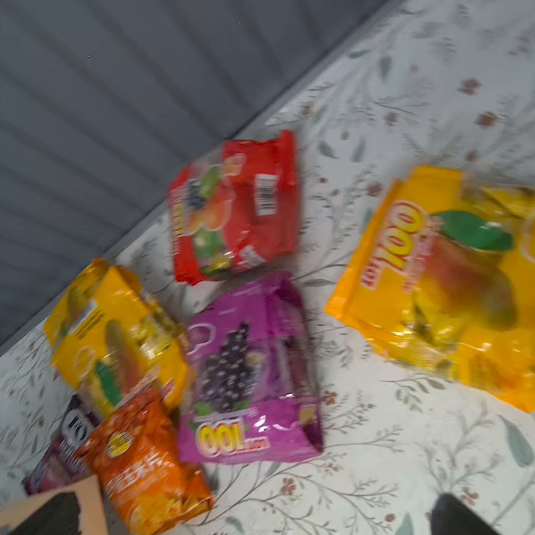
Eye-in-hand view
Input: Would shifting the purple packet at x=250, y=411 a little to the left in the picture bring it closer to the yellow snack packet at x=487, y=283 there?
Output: no
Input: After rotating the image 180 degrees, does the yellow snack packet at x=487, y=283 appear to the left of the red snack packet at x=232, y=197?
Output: yes
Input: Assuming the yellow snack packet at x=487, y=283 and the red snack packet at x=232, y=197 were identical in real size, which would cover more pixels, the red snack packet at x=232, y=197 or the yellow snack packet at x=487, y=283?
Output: the yellow snack packet
